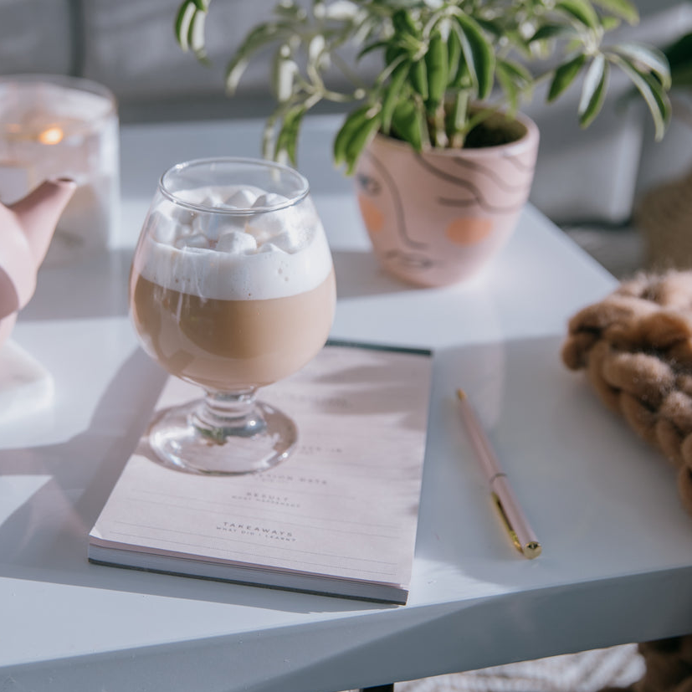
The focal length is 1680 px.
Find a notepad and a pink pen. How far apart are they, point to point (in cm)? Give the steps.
Notepad: at (299, 494), depth ≈ 78.8 cm
Pink pen: at (499, 484), depth ≈ 81.2 cm
Gap in the image plane ≈ 9.7 cm
Depth gap = 81.2 - 78.8 = 2.4 cm
Total distance = sqrt(gap in the image plane^2 + depth gap^2) = sqrt(9.7^2 + 2.4^2) = 10.0 cm
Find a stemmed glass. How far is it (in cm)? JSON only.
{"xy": [231, 304], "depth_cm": 76.5}
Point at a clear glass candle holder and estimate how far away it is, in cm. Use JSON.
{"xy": [41, 148], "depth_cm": 98.6}
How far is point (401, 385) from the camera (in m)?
0.892
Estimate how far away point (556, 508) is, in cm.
80.8
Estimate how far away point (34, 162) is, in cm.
98.7
